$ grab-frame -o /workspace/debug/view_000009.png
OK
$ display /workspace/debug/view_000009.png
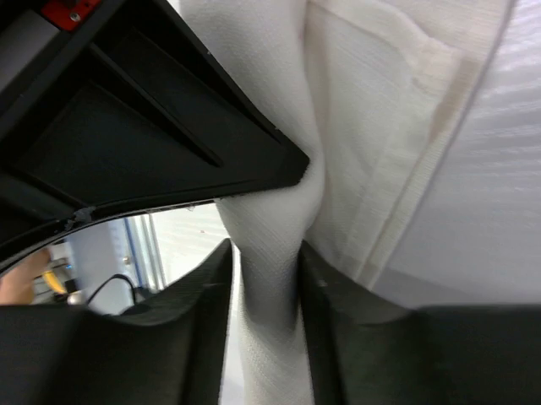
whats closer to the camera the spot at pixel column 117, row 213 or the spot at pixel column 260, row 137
The spot at pixel column 117, row 213 is the nearer one.
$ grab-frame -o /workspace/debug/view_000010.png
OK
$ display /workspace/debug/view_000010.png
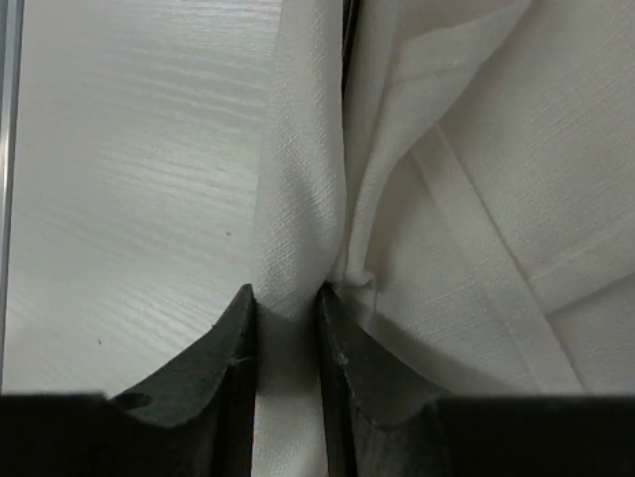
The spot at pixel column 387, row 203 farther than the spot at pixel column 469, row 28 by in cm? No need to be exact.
It's 2 centimetres farther away.
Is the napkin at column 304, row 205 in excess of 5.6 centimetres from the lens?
Yes.
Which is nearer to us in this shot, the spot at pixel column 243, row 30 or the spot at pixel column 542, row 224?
Going with the spot at pixel column 542, row 224.
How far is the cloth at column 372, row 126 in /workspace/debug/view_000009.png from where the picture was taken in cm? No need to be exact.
Roughly 11 centimetres from the viewpoint.
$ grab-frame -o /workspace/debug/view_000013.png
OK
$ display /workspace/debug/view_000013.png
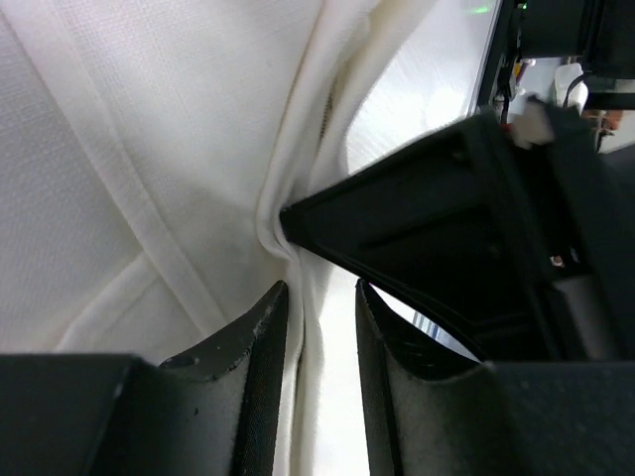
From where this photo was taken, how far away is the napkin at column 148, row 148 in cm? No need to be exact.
Close to 11 centimetres.
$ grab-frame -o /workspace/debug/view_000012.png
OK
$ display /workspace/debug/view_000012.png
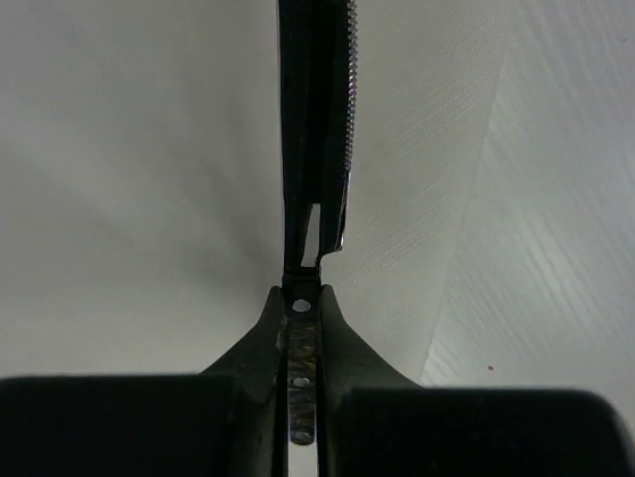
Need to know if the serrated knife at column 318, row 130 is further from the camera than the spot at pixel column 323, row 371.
Yes.
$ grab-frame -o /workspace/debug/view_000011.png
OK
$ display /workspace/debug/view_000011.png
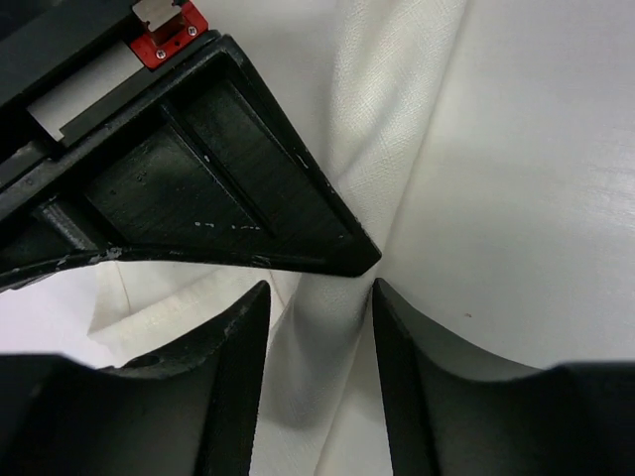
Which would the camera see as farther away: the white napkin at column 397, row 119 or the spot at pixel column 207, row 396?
The more distant is the white napkin at column 397, row 119.
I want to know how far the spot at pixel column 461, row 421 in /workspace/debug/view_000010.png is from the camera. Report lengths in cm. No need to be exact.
Around 4 centimetres.
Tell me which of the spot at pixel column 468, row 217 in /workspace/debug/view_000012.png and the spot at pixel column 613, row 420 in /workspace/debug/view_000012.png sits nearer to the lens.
Pretty sure it's the spot at pixel column 613, row 420 in /workspace/debug/view_000012.png.
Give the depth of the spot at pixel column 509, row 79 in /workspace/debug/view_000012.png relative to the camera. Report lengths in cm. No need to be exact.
Estimated at 14 centimetres.
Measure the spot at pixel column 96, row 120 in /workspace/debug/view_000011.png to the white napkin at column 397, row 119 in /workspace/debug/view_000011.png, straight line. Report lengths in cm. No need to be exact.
9 centimetres
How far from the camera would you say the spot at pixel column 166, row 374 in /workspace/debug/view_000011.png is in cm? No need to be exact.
Maybe 6 centimetres.
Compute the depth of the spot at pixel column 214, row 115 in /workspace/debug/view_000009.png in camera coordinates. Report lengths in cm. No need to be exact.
Maybe 11 centimetres.
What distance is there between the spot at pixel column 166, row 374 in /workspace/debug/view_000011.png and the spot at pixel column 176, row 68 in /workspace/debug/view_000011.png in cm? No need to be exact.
Close to 7 centimetres.
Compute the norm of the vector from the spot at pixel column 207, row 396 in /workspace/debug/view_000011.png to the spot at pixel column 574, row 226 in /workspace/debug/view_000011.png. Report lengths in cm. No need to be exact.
Roughly 11 centimetres in a straight line.
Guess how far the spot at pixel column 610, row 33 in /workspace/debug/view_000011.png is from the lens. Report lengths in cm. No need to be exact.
Approximately 11 centimetres.
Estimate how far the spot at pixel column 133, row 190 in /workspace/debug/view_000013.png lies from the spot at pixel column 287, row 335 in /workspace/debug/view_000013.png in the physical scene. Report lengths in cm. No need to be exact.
Estimated: 9 centimetres.
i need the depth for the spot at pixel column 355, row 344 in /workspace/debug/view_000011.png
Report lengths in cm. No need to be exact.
Approximately 15 centimetres.
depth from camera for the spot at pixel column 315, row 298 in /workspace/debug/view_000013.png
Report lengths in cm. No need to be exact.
18 centimetres or so.
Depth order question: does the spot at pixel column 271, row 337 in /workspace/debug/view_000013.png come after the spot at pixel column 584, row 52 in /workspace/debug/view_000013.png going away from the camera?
No.
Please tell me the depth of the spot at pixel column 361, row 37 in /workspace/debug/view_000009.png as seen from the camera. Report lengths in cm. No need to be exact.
Depth: 11 centimetres.
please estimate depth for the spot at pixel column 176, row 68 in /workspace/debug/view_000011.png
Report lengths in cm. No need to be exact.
The camera is 10 centimetres from the spot at pixel column 176, row 68 in /workspace/debug/view_000011.png.
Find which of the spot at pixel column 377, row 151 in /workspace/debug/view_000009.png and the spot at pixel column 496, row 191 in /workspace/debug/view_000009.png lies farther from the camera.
The farther one is the spot at pixel column 377, row 151 in /workspace/debug/view_000009.png.
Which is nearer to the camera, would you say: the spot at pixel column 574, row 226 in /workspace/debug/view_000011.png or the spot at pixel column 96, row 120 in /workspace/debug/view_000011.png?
The spot at pixel column 96, row 120 in /workspace/debug/view_000011.png is closer.
